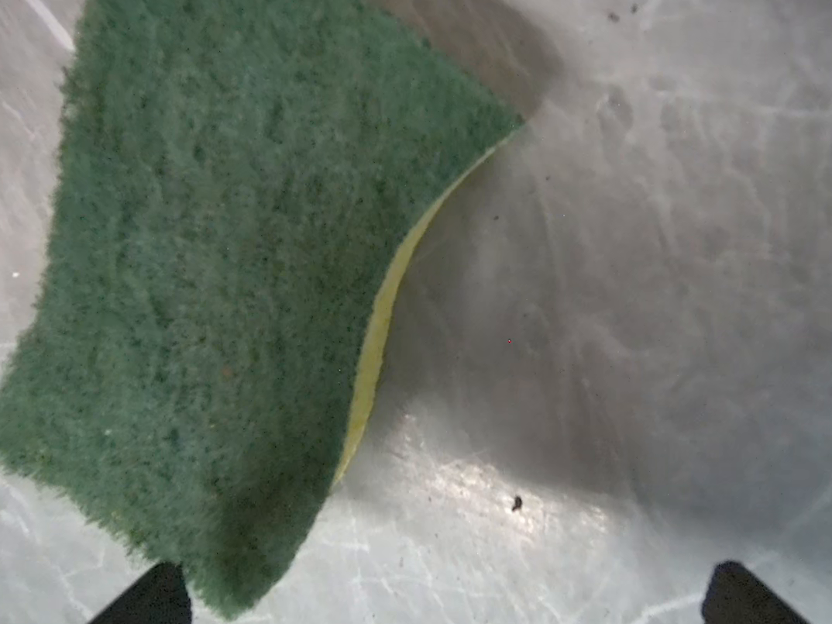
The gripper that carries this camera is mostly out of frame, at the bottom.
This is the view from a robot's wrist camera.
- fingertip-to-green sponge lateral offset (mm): left by 36
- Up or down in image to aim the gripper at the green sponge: up
